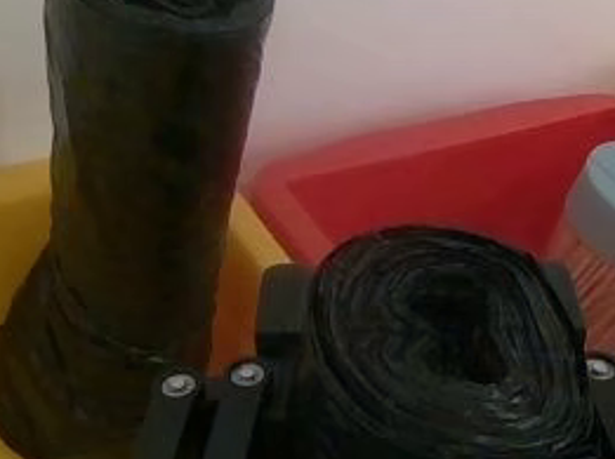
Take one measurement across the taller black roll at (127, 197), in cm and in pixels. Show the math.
True size ≈ 4.4 cm
Edges: (50, 183), (229, 216)
Size in pixels = √((229 − 50)² + (216 − 183)²) = 182 px
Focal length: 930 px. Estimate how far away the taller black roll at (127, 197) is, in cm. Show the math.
Distance = focal length × true size ÷ size in pixels = 930 × 4.4 ÷ 182 = 22.5 cm
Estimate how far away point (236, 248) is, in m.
0.292
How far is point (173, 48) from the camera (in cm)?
19.1
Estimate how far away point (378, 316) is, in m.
0.150
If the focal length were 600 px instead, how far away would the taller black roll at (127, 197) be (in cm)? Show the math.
Distance = focal length × true size ÷ size in pixels = 600 × 4.4 ÷ 182 = 14.5 cm
